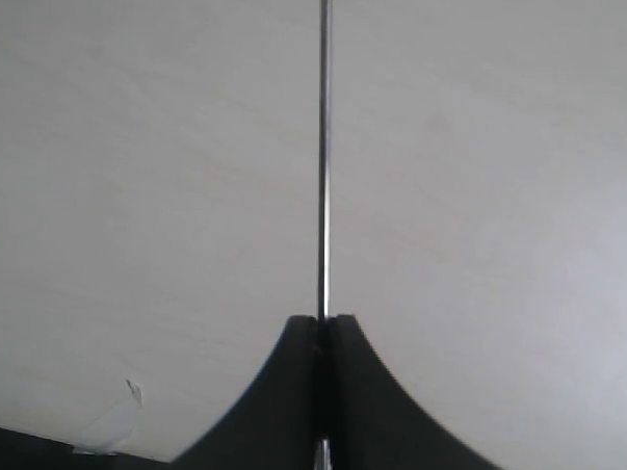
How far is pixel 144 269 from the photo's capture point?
0.29m

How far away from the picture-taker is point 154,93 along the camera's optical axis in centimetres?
27.4

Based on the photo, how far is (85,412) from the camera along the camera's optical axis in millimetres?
292

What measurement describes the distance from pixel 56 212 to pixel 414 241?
0.660 feet

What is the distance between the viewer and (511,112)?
1.012 ft

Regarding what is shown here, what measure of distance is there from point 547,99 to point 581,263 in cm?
10.7

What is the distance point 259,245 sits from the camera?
29.4 cm

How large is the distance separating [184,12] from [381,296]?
0.19 m

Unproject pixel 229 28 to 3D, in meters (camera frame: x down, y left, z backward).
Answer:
(-0.112, 0.046, -0.274)

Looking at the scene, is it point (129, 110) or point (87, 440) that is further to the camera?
point (87, 440)

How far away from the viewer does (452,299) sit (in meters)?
0.32

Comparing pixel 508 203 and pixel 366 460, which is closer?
pixel 366 460

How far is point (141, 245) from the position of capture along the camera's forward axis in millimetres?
284

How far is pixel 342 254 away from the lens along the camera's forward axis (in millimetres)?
303

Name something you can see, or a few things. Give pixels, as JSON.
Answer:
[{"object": "skewer", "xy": [323, 170]}]

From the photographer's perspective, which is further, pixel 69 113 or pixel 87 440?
pixel 87 440

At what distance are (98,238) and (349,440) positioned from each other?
0.24 metres

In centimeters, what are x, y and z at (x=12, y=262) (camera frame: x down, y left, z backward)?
(1.4, 15.9, -27.6)
